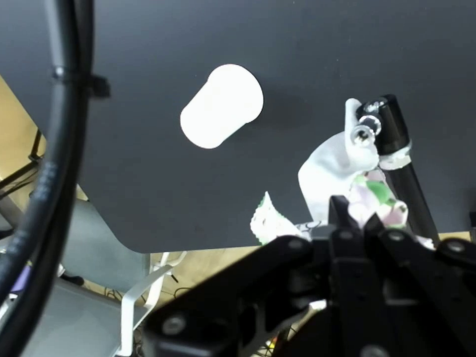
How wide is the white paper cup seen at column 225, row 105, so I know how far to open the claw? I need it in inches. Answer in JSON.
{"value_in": 2.9}
